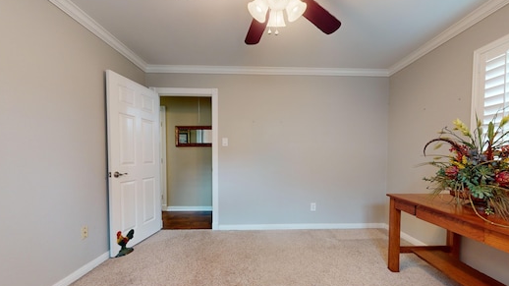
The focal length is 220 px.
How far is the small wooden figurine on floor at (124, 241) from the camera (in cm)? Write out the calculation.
Edge pixels: (119, 230), (118, 257)
Real span ≈ 27.9 cm
Span in pixels = sqrt((119 - 118)^2 + (257 - 230)^2) = 27 px
Depth = focal length * real span / span in pixels = 220 * 27.9 / 27 = 227.3 cm
